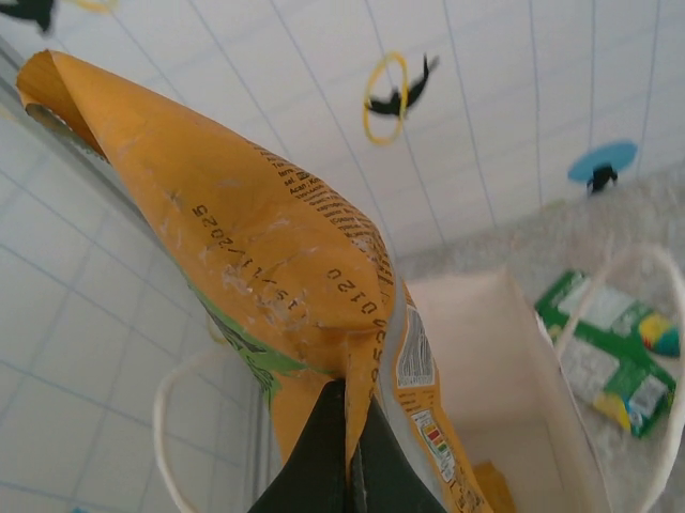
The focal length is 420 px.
Is the surface at column 50, row 169 further away from the camera than the orange crinkly foil packet at column 257, row 267?
[A] Yes [B] No
A

What is the depth value of the surface at column 511, row 344?
[A] 30 centimetres [B] 17 centimetres
A

Give me the range from the camera to the surface at column 447, row 84.
[A] 47 centimetres [B] 13 centimetres [C] 20 centimetres [D] 31 centimetres
A

Camera-to-surface at column 682, row 368 range?
[A] 38 centimetres [B] 57 centimetres
A

What is the distance between the camera and the surface at column 97, row 177?
[A] 48 centimetres [B] 23 centimetres [C] 34 centimetres
A

Estimate the distance from the camera to the surface at column 359, row 78.
[A] 91 centimetres [B] 46 centimetres
B

what depth is the surface at column 200, row 53 at
[A] 83 centimetres [B] 161 centimetres [C] 22 centimetres [D] 43 centimetres
D

